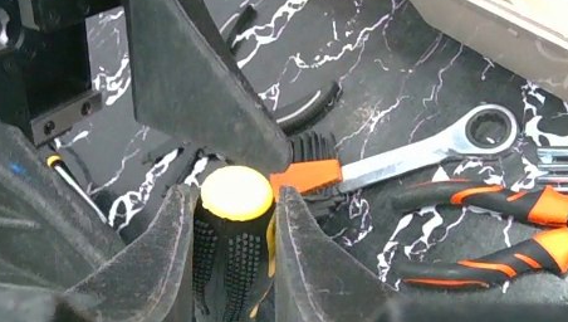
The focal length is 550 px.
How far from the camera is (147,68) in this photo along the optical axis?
0.695ft

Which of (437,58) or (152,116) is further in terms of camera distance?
(437,58)

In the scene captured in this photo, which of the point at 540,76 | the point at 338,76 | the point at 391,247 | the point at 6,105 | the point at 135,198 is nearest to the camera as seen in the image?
the point at 391,247

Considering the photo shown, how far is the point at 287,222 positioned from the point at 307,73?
1.017 ft

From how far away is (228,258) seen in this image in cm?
13.8

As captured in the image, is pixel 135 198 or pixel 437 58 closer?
pixel 437 58

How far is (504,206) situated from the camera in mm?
309

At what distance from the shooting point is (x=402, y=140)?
366mm

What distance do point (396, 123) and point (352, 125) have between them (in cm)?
3.1

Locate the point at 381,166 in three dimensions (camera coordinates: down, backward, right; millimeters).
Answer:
(3, -359, 62)

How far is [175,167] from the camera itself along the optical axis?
44.6 cm

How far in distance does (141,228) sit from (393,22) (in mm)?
255

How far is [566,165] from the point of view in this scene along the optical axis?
312mm

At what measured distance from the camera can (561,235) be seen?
0.950ft

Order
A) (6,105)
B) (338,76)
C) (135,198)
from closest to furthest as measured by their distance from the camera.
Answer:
(6,105) → (338,76) → (135,198)

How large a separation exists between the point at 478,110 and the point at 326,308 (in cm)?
28.9

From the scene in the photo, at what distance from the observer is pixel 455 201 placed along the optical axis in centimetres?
32.2

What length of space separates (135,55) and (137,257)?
0.134m

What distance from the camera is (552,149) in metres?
0.315

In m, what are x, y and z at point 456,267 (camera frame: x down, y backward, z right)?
(0.017, -0.092, 0.028)

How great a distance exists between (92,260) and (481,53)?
0.290 m

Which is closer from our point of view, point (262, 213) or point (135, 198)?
point (262, 213)

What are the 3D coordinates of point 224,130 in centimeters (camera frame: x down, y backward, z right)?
(-1.2, -20.7, -2.3)
